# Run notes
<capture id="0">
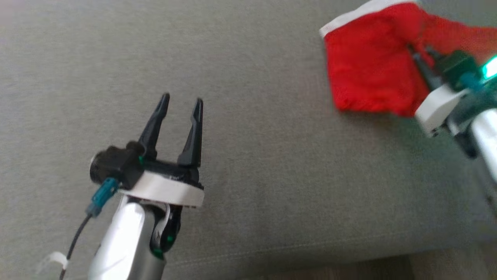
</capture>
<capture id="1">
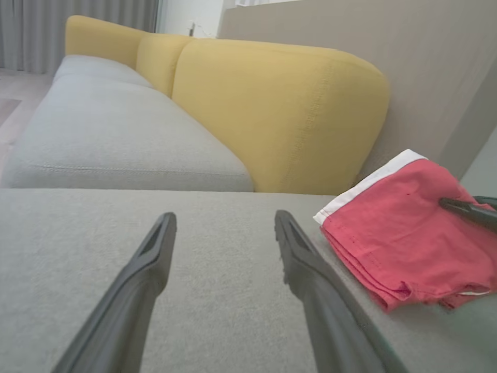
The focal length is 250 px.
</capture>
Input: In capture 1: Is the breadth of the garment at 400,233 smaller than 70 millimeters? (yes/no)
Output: No.
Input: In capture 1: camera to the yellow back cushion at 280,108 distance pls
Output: From the look of it, the yellow back cushion at 280,108 is 667 millimeters from the camera.
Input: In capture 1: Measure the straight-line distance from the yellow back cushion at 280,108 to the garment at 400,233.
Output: The distance of the yellow back cushion at 280,108 from the garment at 400,233 is about 475 millimeters.
